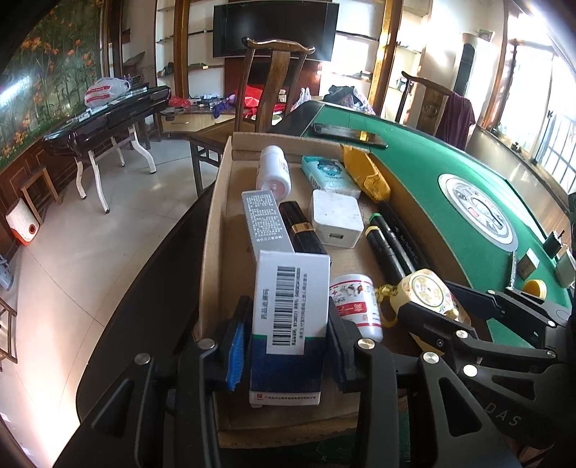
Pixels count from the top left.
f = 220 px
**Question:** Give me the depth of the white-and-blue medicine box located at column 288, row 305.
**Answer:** About 9.2 cm

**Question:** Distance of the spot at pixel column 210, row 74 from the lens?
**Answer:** About 189.6 cm

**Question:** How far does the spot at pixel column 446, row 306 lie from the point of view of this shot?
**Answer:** About 11.5 cm

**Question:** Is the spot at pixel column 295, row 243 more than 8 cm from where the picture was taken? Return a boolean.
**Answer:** True

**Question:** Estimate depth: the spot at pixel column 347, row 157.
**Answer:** About 24.9 cm

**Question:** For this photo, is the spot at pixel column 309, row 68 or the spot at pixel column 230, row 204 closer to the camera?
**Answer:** The spot at pixel column 230, row 204

